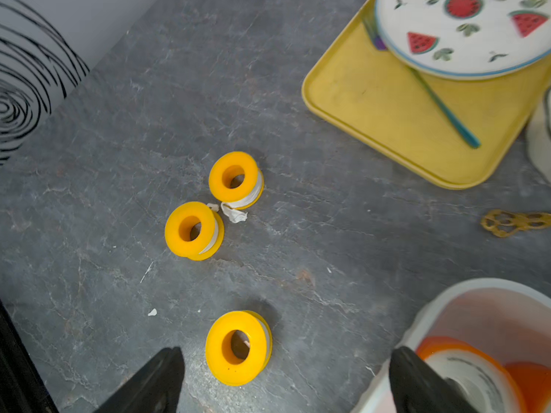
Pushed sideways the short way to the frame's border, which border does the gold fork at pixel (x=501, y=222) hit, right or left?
right
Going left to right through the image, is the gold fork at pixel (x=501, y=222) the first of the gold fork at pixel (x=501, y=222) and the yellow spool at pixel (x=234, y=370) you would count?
no
